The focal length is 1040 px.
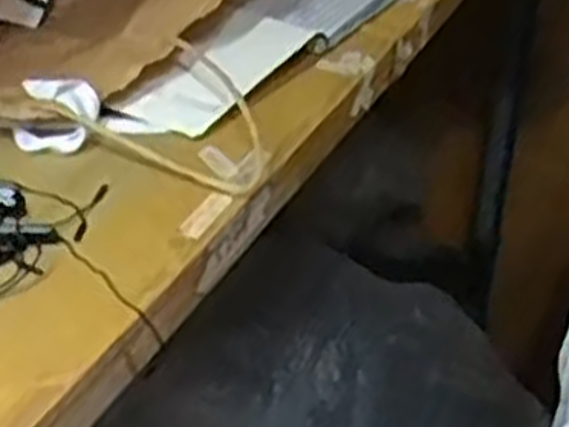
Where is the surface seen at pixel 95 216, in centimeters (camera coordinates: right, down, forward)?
(-8.6, 0.2, 48.5)

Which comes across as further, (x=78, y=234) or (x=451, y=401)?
(x=451, y=401)

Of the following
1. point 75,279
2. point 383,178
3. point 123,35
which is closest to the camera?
point 75,279

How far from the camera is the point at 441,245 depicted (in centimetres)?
130.2

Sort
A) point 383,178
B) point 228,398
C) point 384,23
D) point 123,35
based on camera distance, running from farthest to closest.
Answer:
point 383,178
point 228,398
point 384,23
point 123,35

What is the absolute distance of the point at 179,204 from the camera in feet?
1.64

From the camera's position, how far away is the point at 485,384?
108.0 centimetres

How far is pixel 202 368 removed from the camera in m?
0.94

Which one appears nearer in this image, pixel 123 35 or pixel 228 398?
pixel 123 35

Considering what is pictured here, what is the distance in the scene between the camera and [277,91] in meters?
0.58

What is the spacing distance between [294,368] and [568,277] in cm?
48.0

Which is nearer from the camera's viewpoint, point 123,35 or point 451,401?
point 123,35

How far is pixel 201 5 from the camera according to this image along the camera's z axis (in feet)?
1.96

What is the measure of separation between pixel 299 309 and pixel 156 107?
1.491ft

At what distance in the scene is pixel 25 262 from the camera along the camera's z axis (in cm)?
45.7

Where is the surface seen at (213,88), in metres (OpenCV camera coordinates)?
(-0.039, -0.069, 0.577)

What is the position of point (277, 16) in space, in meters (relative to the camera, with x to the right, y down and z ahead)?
(-0.004, -0.123, 0.653)

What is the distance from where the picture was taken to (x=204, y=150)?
1.782 ft

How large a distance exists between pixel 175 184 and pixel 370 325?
58.2 centimetres

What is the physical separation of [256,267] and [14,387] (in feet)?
1.87

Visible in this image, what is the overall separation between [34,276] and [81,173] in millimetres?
80

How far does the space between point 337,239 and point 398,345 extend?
28.9cm

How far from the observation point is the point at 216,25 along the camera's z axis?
631 mm
